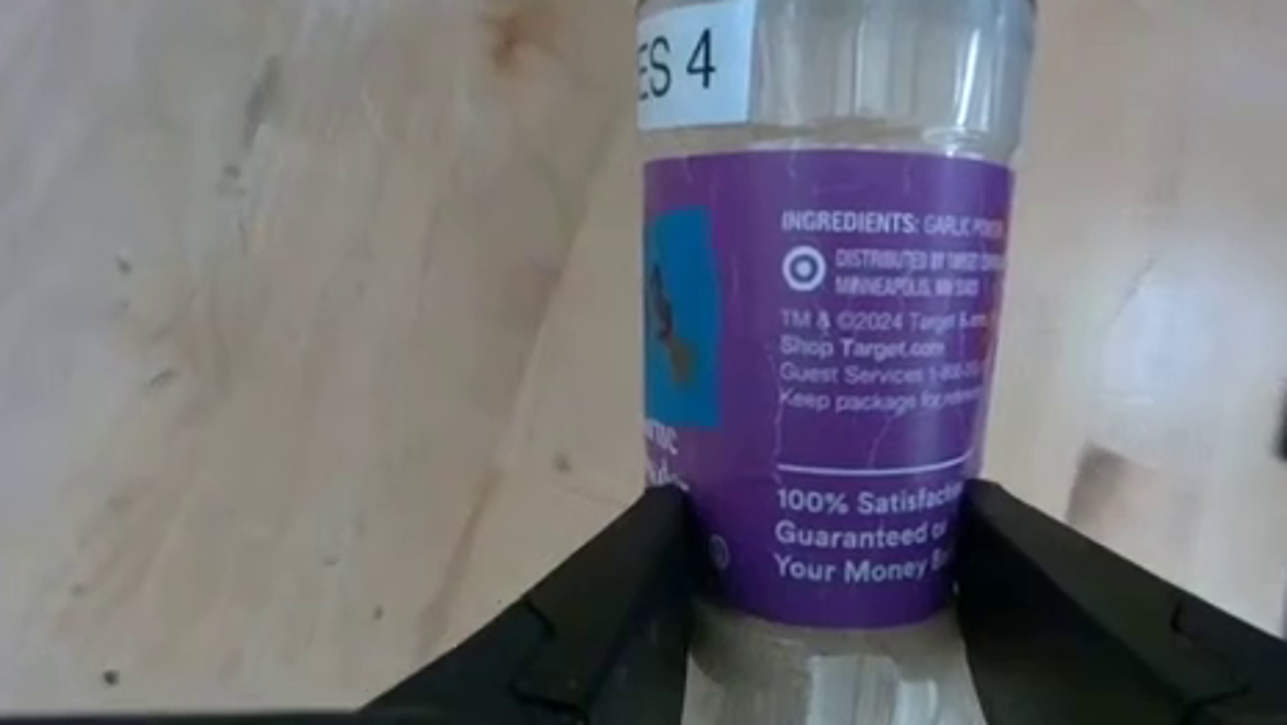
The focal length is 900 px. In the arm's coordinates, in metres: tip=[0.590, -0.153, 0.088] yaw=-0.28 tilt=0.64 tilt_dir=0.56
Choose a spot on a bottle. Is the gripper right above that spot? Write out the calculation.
Bottle: at (837, 15)
Where the gripper would land: (812, 514)
Gap right in the image ≈ -0.014 m (measured in the arm's xy plane; from this camera angle, the point appears right of the landing spot)
Gap up in the image ≈ 0.048 m
Image right, in the arm's axes = (cos(yaw), sin(yaw)) = (cos(-0.28), sin(-0.28)) = (0.961, -0.276)
Image up, in the arm's axes = (-sin(yaw), cos(yaw)) = (0.276, 0.961)
Move = gap right · image right + gap up · image up = -0.014 · (0.961, -0.276) + 0.048 · (0.276, 0.961) = (0.000, 0.050) m
Goal = tip + move = (0.590, -0.153) + (0.000, 0.050) = (0.590, -0.103) m
Distance to move = √(0.000² + 0.050²) = 0.050 m
Lined up (within 0.02 m)? 0.050 ≥ 0.02, so no
